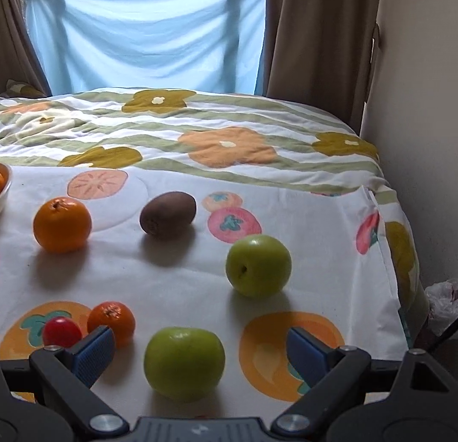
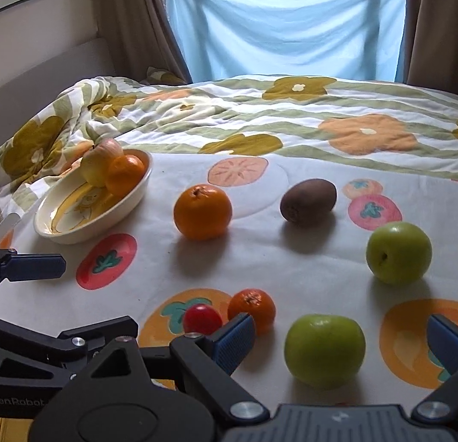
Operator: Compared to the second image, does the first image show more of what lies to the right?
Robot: Yes.
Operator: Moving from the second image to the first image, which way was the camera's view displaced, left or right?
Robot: Right.
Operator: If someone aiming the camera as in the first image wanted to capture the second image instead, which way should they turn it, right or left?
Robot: Left.
